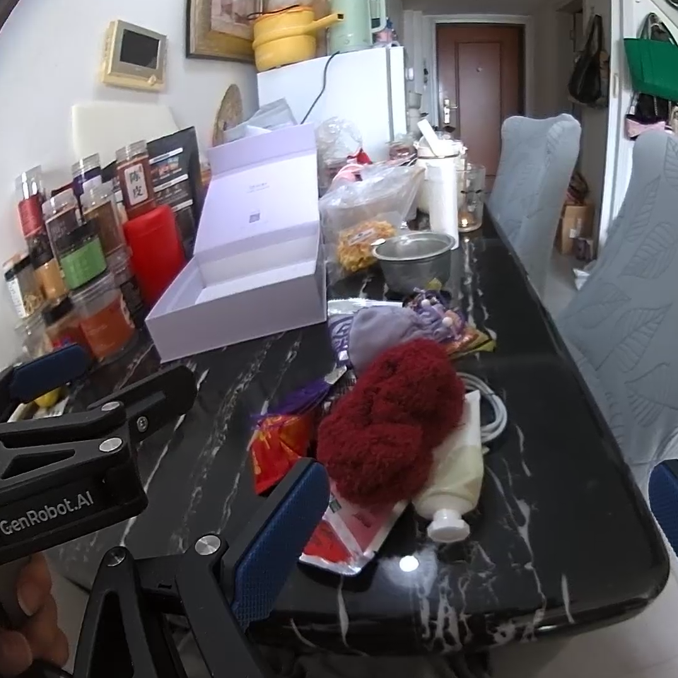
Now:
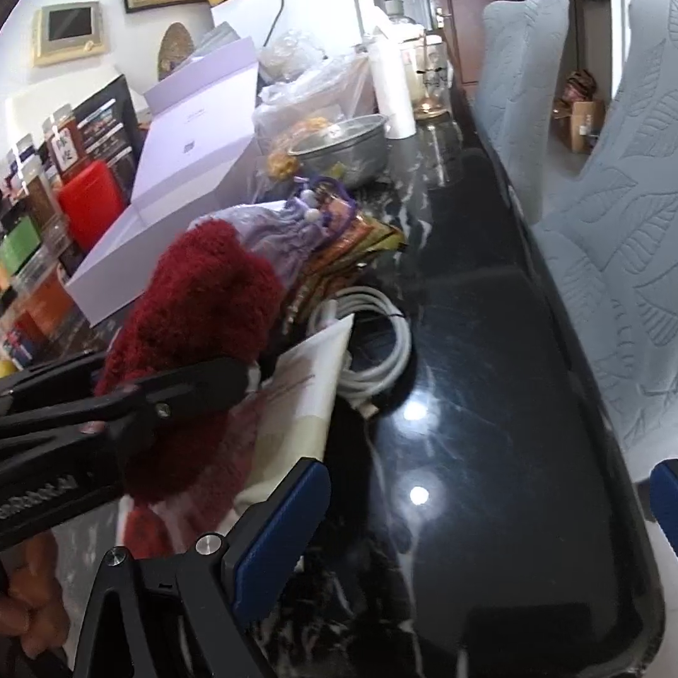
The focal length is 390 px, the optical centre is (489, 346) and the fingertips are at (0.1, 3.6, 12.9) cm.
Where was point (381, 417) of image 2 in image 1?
[491, 454]
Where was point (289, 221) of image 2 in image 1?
[427, 322]
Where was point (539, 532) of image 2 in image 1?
[596, 513]
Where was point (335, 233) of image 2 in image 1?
[453, 334]
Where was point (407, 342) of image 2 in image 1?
[505, 412]
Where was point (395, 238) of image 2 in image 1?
[491, 344]
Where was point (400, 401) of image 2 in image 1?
[501, 444]
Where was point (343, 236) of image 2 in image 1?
[457, 338]
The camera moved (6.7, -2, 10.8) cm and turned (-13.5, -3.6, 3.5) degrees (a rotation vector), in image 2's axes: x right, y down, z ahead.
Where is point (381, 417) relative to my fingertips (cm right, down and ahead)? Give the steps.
Match in image 1: (491, 454)
Lens distortion: small
With the camera's turn undone = (491, 454) rotated by (13.5, 3.6, -3.5) degrees = (519, 359)
Parallax in x = 519 - 381 = 138 px
Pixels from centre = 519 - 489 = 30 px
Depth = (focal length * move right - pixels from centre * move ahead) / parallax = (390 * 6.7 - 30 * 10.8) / 138 = (2613 - 324) / 138 = 2289 / 138 = 16.6 cm
Right of the camera ~ -4.8 cm
Down from the camera ~ 3.2 cm
Offset = (right, down, depth) - fingertips = (-4.8, 3.2, 16.6) - (0.1, 3.6, 12.9) = (-4.9, -0.4, 3.7) cm
Between the fingers? no
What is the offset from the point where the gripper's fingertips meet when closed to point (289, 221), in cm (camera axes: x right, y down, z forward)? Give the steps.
Match in image 1: (427, 322)
Lens distortion: too large to triangulate
Depth ~ 15.7 cm
Right of the camera ~ -9.3 cm
Down from the camera ~ -5.8 cm
Offset = (right, down, depth) - fingertips = (-9.3, -5.8, 15.7) - (0.1, 3.6, 12.9) = (-9.4, -9.4, 2.8) cm
Between the fingers? no
